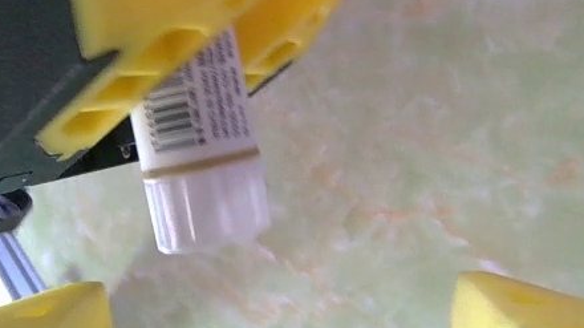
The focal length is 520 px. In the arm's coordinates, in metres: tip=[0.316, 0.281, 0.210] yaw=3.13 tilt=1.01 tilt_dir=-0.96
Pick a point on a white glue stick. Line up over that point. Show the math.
White glue stick: pixel (197, 145)
Where the gripper would land: (580, 277)
Gap right in the image ≈ -0.008 m
Gap up in the image ≈ 0.028 m
Image right, in the arm's axes = (cos(yaw), sin(yaw)) = (cos(3.13), sin(3.13)) = (-1.000, 0.012)
Image up, in the arm's axes = (-sin(yaw), cos(yaw)) = (-0.012, -1.000)
Move = gap right × image right + gap up × image up = -0.008 × (-1.000, 0.012) + 0.028 × (-0.012, -1.000) = (0.008, -0.028) m
Target = tip + move = (0.316, 0.281) + (0.008, -0.028) = (0.324, 0.253) m
Distance to move = √(0.008² + (-0.028)²) = 0.029 m
Lined up before moving (within 0.02 m)? 0.029 ≥ 0.02, so no
